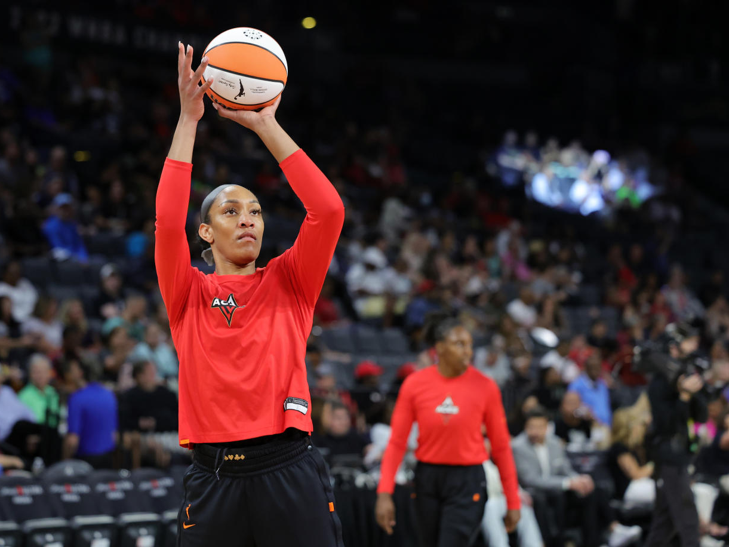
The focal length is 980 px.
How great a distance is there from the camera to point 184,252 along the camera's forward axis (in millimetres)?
3453

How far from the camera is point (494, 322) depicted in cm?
1380

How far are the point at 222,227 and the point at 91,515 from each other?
4.30 meters

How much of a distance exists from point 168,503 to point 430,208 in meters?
11.0

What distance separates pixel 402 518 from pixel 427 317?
5.51 feet

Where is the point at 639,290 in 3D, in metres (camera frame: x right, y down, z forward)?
(4.86, 0.30, 17.30)

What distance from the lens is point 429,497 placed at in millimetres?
6055

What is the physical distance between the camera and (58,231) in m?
12.0

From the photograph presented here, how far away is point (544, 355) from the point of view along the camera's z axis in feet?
45.4

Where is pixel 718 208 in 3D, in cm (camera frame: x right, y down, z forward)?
(817, -149, 2256)

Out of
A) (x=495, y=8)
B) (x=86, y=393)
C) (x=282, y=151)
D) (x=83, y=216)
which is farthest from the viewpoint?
(x=495, y=8)

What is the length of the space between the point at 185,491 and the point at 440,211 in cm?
1471

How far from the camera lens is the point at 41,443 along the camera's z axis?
27.1 feet

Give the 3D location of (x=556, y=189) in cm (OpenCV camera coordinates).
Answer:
(431, -189, 2192)

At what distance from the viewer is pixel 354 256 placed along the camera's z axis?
1473 centimetres

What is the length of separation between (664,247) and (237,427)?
17179 mm

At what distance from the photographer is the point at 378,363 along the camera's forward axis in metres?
12.6

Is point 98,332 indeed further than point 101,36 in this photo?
No

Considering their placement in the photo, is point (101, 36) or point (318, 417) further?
point (101, 36)

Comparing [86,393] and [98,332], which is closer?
[86,393]

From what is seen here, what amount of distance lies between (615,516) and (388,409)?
229 centimetres

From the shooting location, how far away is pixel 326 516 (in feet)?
11.0

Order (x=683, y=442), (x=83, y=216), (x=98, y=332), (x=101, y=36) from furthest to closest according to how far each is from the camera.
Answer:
1. (x=101, y=36)
2. (x=83, y=216)
3. (x=98, y=332)
4. (x=683, y=442)
